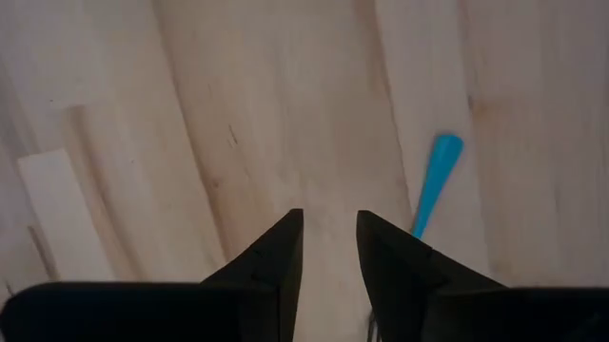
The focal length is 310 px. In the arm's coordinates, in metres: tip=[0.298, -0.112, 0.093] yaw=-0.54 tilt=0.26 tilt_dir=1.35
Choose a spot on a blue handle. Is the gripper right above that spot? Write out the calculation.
Blue handle: pixel (447, 150)
Spot straight below the gripper: (334, 185)
Offset right in the picture ≈ 0.074 m
Offset up in the picture ≈ 0.024 m
Picture right, in the arm's axes = (cos(yaw), sin(yaw)) = (cos(-0.54), sin(-0.54)) = (0.858, -0.514)
Picture up, in the arm's axes = (-sin(yaw), cos(yaw)) = (0.514, 0.858)
Move = offset right * picture right + offset up * picture up = 0.074 * (0.858, -0.514) + 0.024 * (0.514, 0.858) = (0.076, -0.017) m
New position = tip + move = (0.298, -0.112) + (0.076, -0.017) = (0.374, -0.129) m
Distance to move = sqrt(0.076^2 + (-0.017)^2) = 0.078 m
Lined up (within 0.02 m)? 0.078 >= 0.02, so no
